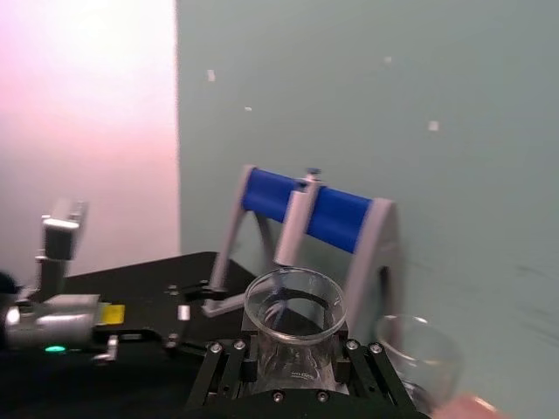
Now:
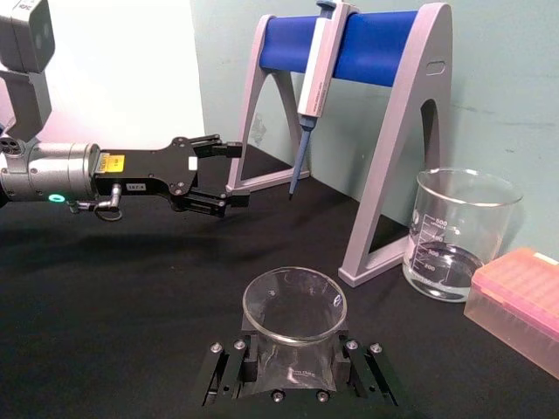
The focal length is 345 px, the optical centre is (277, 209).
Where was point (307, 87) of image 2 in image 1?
[283, 241]
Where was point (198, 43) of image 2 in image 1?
[183, 157]
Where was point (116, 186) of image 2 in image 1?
[114, 337]
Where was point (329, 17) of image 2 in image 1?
[304, 191]
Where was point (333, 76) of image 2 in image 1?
[305, 233]
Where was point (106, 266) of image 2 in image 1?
[86, 406]
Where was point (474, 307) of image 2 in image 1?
out of view
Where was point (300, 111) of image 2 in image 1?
[277, 259]
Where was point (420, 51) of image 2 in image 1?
[374, 234]
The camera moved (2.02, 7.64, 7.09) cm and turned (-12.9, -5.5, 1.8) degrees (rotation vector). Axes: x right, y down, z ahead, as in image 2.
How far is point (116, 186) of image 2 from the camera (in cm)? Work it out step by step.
Same point in image 1: (114, 337)
Lens distortion: small
Without the rotation = (114, 337) rotated by (12.9, 5.5, -1.8) degrees = (163, 255)
Disparity in y = 255 - 186 = 69 px
Pixels from centre = 255 - 209 = 46 px
Depth = (focal length · move down - pixels from centre · move ahead) / disparity = (345 · 7.64 - 46 · 7.09) / 69 = (2635.8 - 326.14) / 69 = 2309.66 / 69 = 33.5 cm
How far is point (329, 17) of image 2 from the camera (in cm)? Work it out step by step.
Same point in image 1: (304, 191)
Lens distortion: small
Without the rotation = (304, 191) rotated by (12.9, 5.5, -1.8) degrees = (338, 109)
Disparity in y = 109 - 17 = 92 px
Pixels from centre = 109 - 209 = -100 px
Depth = (focal length · move down - pixels from centre · move ahead) / disparity = (345 · 7.64 - (-100) · 7.09) / 92 = (2635.8 - (-709)) / 92 = 3344.8 / 92 = 36.4 cm
